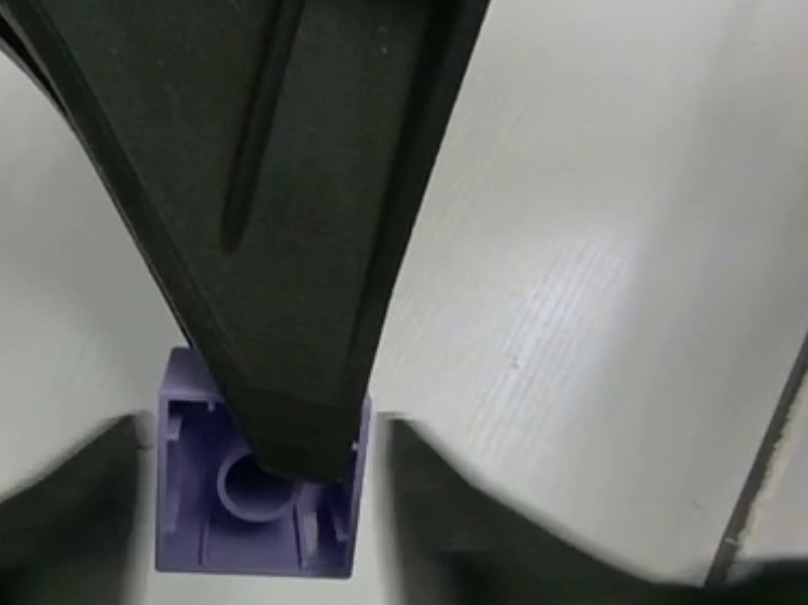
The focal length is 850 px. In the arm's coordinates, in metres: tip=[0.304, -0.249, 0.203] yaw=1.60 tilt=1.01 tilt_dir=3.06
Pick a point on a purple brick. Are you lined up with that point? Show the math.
Purple brick: at (216, 513)
Going straight down, the gripper lands at: (260, 437)
Error right in the image ≈ -0.008 m
Error up in the image ≈ -0.012 m
Image right, in the arm's axes = (cos(yaw), sin(yaw)) = (cos(1.60), sin(1.60)) = (-0.029, 1.000)
Image up, in the arm's axes = (-sin(yaw), cos(yaw)) = (-1.000, -0.029)
Move = error right · image right + error up · image up = -0.008 · (-0.029, 1.000) + (-0.012) · (-1.000, -0.029) = (0.012, -0.008) m
New position = tip + move = (0.304, -0.249) + (0.012, -0.008) = (0.316, -0.257) m
Distance to move = √(0.012² + (-0.008)²) = 0.014 m
Lined up (within 0.02 m)? 0.014 < 0.02, so yes
